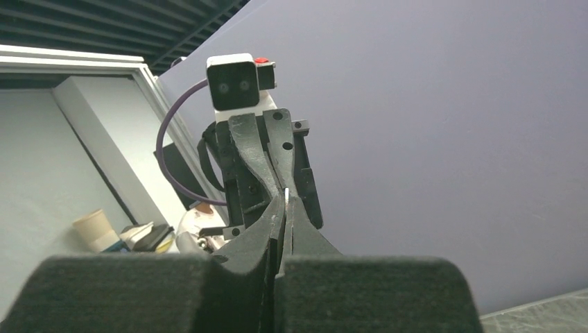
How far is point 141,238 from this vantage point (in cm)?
280.7

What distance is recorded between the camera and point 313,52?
26.33 inches

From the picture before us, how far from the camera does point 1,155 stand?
2320 mm

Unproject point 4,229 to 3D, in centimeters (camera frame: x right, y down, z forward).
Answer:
(-209.5, 45.5, 211.8)

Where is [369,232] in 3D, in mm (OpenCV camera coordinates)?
(174, 167, 750)

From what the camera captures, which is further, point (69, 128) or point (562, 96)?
point (69, 128)

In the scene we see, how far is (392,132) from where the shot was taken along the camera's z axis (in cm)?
67.6

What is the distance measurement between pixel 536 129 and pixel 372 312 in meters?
0.760

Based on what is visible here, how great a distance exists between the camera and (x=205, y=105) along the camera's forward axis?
74.3 cm

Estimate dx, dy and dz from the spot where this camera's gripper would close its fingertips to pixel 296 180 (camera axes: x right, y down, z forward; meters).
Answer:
(0.003, -0.007, 0.082)

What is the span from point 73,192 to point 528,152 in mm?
3230

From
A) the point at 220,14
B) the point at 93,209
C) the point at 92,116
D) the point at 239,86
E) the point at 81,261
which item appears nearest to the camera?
the point at 81,261

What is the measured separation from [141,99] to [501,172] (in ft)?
12.452

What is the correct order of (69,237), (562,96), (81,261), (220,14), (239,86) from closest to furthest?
(81,261) < (239,86) < (562,96) < (69,237) < (220,14)

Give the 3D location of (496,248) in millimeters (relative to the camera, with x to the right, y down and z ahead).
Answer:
(455, 193, 690)

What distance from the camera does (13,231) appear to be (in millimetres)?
2153

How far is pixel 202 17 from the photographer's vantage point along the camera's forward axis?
3529 millimetres

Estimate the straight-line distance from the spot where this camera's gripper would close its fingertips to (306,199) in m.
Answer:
0.084

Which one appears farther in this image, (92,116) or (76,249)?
(92,116)

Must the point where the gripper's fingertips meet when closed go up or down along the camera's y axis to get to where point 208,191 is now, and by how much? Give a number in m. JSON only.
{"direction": "down", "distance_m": 0.049}

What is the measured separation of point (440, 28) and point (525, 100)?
226 mm

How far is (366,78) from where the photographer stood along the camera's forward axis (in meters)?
0.658

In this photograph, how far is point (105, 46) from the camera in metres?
2.937

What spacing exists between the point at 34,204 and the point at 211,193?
2.464 metres

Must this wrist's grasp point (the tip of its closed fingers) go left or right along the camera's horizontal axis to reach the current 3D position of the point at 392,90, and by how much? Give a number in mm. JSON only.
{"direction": "right", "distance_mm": 209}

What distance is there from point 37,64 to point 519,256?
1.040 meters

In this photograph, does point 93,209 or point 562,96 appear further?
point 93,209
